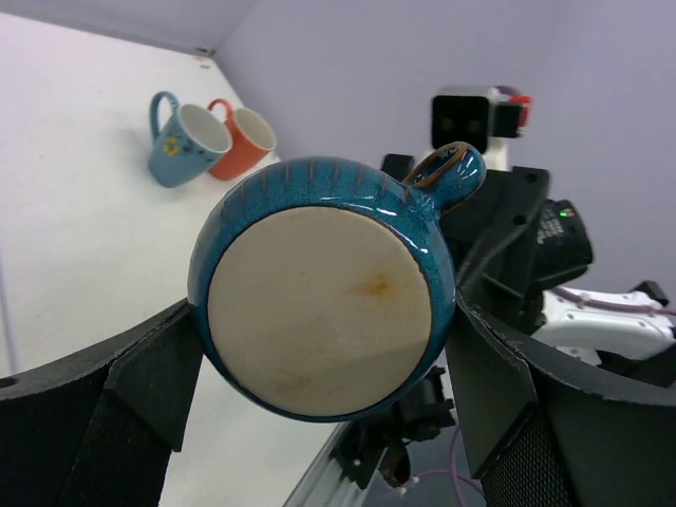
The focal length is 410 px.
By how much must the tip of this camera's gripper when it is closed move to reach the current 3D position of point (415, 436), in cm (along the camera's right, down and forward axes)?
(10.4, 21.9, 40.5)

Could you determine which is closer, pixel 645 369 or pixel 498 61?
pixel 645 369

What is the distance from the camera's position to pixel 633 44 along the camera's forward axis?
0.620 meters

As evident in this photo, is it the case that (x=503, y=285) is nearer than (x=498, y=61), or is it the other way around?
(x=503, y=285)

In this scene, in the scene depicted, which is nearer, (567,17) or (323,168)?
(323,168)

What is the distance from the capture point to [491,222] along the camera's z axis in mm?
233

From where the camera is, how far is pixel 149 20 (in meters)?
0.722

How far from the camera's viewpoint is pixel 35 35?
21.23 inches

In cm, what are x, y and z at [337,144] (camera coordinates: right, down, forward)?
(-1.5, -23.5, 86.1)

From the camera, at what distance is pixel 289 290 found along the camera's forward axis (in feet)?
0.376

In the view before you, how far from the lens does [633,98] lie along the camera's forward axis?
638mm

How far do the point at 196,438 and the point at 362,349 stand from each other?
0.384 m

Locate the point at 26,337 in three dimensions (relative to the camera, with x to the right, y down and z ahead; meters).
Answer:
(-0.280, 0.071, 0.358)

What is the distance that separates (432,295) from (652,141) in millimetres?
727

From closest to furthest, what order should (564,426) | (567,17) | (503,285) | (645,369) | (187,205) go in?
(564,426), (503,285), (645,369), (187,205), (567,17)

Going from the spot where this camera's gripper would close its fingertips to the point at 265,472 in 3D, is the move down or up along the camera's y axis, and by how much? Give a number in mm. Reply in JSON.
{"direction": "down", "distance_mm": 224}

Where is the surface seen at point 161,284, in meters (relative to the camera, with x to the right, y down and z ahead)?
(-0.219, 0.033, 0.489)

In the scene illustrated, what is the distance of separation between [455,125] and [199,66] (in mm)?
707

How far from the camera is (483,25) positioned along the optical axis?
0.697 meters

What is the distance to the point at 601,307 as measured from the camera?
0.431m

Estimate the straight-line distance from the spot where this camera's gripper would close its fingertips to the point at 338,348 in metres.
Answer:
0.030

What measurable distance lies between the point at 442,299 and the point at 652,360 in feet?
1.527

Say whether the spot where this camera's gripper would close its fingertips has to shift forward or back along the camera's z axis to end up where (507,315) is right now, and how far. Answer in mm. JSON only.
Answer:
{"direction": "forward", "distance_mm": 89}

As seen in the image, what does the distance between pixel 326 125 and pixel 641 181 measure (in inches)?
22.74

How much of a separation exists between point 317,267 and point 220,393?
16.48 inches

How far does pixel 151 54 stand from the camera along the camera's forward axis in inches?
28.05

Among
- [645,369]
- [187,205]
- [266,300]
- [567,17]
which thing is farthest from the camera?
[567,17]
